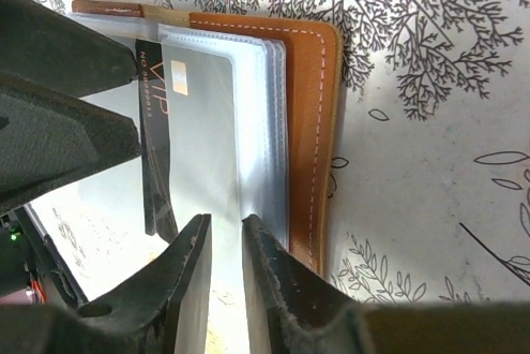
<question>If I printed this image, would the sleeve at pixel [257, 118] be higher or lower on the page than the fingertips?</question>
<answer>higher</answer>
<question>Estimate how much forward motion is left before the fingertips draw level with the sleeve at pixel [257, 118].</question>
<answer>1.3 centimetres</answer>
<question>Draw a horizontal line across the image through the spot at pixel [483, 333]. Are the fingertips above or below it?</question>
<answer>above</answer>
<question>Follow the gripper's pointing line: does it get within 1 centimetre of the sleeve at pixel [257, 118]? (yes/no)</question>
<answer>no</answer>
